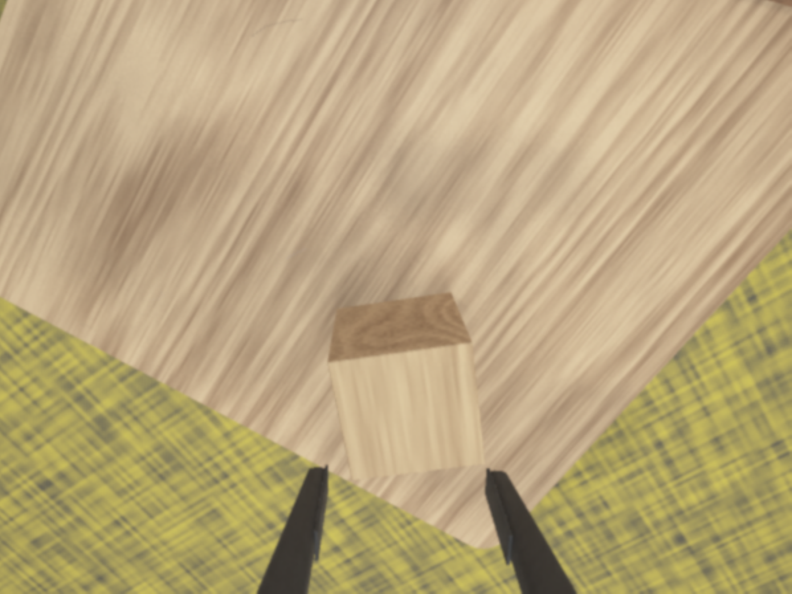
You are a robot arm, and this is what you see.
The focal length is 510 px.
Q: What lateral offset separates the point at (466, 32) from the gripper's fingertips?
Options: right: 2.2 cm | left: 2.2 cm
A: right: 2.2 cm
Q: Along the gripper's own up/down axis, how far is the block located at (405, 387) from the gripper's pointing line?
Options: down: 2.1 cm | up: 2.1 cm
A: up: 2.1 cm
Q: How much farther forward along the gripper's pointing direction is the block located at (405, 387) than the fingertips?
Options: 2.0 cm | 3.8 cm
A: 2.0 cm
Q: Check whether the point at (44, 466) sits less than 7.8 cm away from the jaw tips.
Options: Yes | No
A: No
